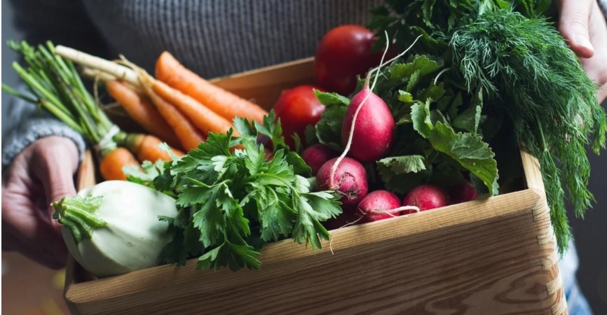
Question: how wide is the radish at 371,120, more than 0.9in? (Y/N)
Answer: Y

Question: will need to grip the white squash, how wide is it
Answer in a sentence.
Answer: For the white squash, the width is 3.2in.

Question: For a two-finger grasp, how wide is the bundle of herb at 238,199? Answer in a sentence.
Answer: Measured across, the bundle of herb at 238,199 comes to 5.6in.

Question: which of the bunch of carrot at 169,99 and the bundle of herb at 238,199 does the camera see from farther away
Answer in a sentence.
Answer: Of the bunch of carrot at 169,99 and the bundle of herb at 238,199, the one sitting further away is the bunch of carrot.

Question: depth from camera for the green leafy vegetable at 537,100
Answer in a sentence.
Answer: The range from the camera to the green leafy vegetable at 537,100 is 20.4in.

